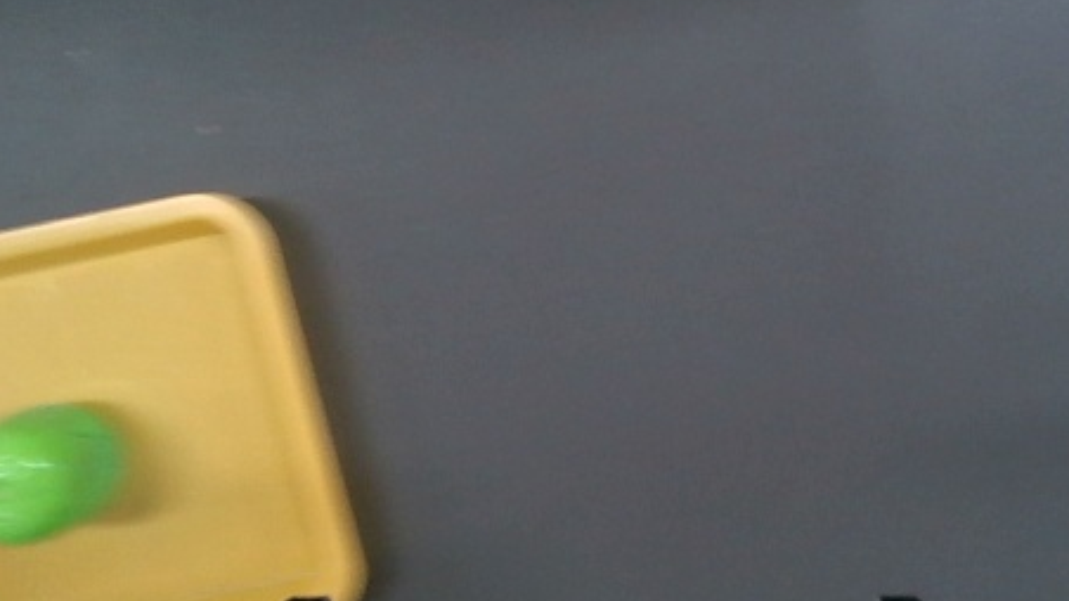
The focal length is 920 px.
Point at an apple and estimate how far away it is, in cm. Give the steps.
Position in the image: (34, 472)
Edge pixels: (11, 415), (58, 531)
Apparent size = sqrt((58 - 11)^2 + (531 - 415)^2) = 125 px
Actual size: about 7.1 cm
Distance = focal length * actual size / apparent size = 920 * 7.1 / 125 = 52.3 cm
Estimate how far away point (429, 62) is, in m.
0.526
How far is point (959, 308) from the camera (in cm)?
57.1
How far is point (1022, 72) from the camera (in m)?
0.554
